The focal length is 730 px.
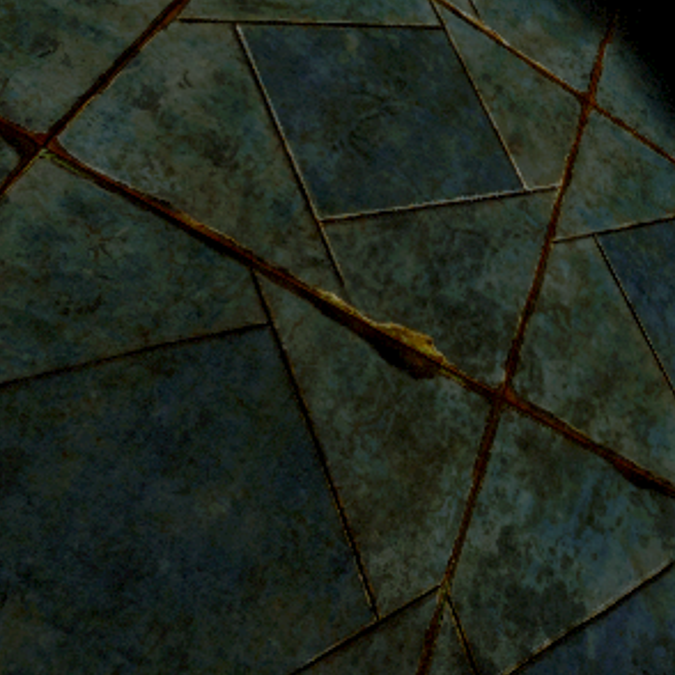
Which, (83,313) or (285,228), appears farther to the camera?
(285,228)

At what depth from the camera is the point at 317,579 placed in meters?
1.22

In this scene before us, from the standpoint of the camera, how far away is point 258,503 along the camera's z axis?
4.04 ft

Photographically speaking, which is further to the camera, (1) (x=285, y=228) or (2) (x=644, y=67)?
(2) (x=644, y=67)

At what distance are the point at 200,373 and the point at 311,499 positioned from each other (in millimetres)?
274

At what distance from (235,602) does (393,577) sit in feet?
0.84

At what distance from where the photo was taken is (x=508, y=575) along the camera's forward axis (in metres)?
1.33

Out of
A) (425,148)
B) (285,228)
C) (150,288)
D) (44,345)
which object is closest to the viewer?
(44,345)

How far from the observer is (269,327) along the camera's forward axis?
1.34 meters

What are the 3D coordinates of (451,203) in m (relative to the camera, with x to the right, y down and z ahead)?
(0.25, -0.30, 1.58)

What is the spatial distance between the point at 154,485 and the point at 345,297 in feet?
1.52

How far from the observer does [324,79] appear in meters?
1.58

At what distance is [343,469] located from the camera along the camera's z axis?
1295mm

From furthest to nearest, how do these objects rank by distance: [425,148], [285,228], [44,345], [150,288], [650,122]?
[650,122]
[425,148]
[285,228]
[150,288]
[44,345]

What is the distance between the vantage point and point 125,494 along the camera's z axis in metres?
1.18

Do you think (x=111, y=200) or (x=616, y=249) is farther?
(x=616, y=249)

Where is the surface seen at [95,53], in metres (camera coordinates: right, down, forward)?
(-0.44, -0.53, 1.41)

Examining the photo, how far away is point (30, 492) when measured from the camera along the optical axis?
3.74 feet

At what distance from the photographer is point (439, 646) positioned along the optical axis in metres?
1.25

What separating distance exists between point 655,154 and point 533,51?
1.46ft

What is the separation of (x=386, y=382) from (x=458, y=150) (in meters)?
0.60

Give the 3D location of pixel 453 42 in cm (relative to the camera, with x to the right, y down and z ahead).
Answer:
(29, -75, 176)

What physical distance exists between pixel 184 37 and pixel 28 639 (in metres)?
1.07
